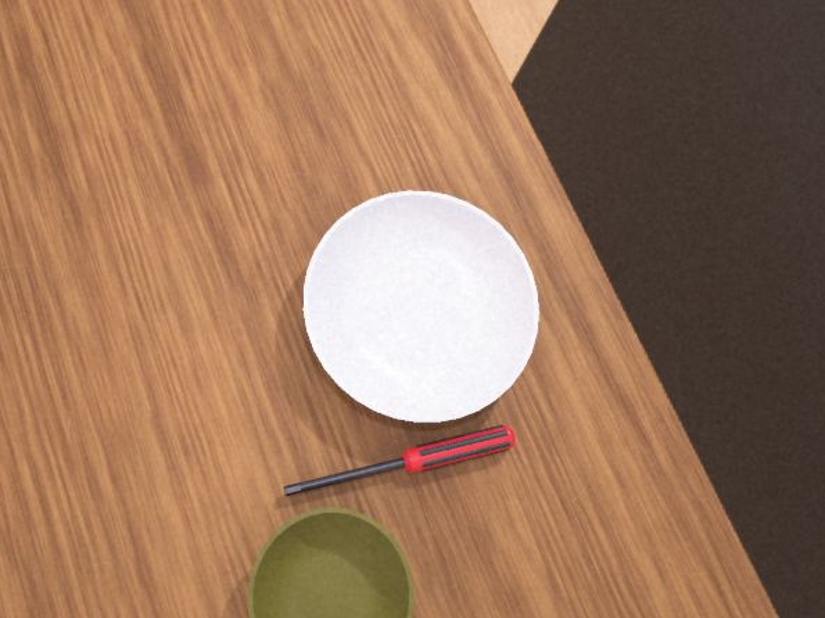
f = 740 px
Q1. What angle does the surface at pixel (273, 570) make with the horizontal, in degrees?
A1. 48 deg

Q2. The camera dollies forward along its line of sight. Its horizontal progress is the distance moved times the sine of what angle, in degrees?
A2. 17 deg

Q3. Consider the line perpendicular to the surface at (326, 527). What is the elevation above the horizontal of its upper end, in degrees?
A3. 41 deg

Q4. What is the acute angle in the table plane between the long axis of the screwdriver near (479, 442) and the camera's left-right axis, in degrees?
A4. 15 deg

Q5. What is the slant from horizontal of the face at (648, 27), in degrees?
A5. 90 deg

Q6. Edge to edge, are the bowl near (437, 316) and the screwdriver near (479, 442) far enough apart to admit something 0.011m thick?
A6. yes

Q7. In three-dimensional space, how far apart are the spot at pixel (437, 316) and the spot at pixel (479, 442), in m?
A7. 0.088m

